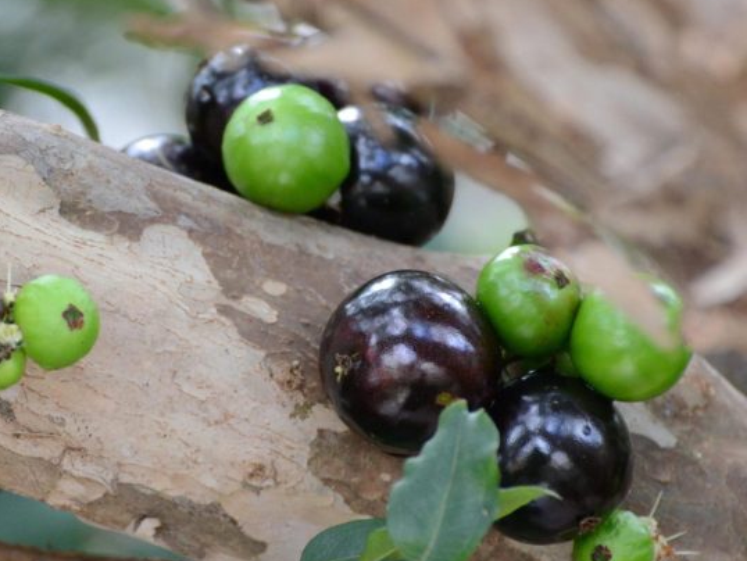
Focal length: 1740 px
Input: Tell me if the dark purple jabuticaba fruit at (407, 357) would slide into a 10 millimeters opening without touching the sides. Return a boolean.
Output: False
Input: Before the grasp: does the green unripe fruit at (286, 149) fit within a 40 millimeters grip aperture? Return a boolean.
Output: True
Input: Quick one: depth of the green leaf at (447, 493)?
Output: About 200 millimeters.
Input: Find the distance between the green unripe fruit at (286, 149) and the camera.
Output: About 243 millimeters.
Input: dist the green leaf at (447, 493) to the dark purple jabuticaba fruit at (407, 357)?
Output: About 27 millimeters.
